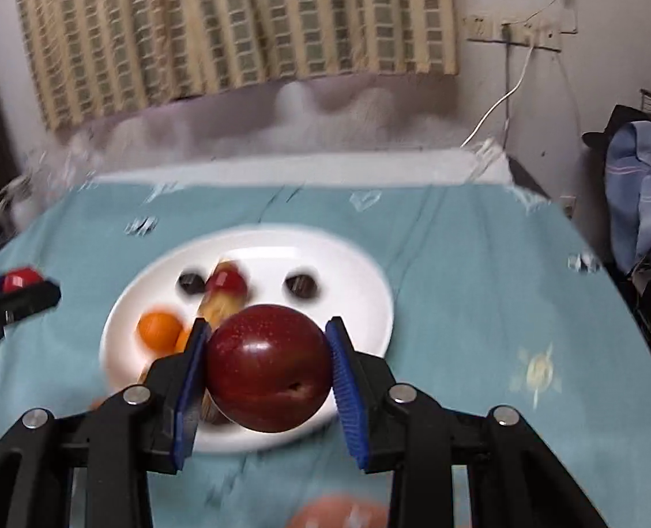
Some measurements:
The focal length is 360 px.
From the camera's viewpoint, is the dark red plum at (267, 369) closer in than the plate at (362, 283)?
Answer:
Yes.
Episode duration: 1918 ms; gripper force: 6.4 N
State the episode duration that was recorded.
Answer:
The episode duration was 1918 ms.
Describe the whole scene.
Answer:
A black two-fingered gripper holds a shiny dark red fruit above a table covered with a blue-green cloth. Behind it is a white plate with several small fruits, some orange, red and dark. In the background, a patterned curtain hangs against a pale wall with electrical sockets and a white cable.
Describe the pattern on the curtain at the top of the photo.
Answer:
The curtain is beige with vertical columns of small grey-green blocks.
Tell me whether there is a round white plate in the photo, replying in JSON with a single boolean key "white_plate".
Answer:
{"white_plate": true}
